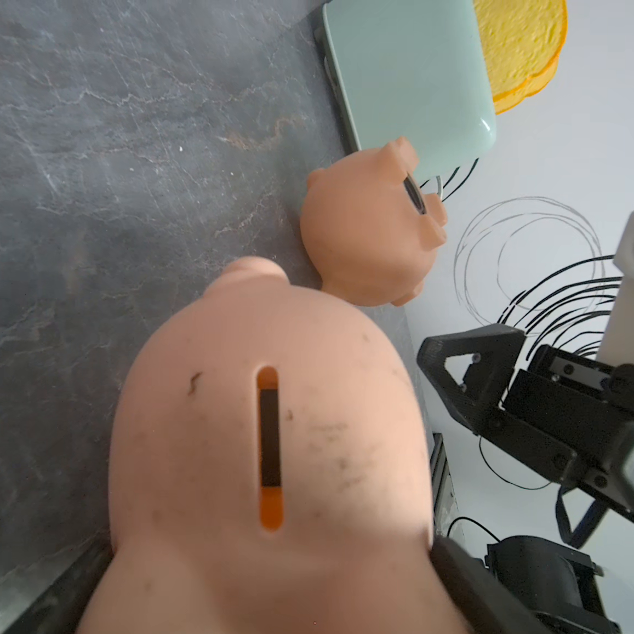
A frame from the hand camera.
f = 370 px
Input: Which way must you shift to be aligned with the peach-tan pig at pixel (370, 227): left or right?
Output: right
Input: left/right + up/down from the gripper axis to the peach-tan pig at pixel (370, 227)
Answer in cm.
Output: right 7.1 centimeters, up 3.3 centimeters
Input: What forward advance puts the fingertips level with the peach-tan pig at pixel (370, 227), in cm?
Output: roughly 20.3 centimeters
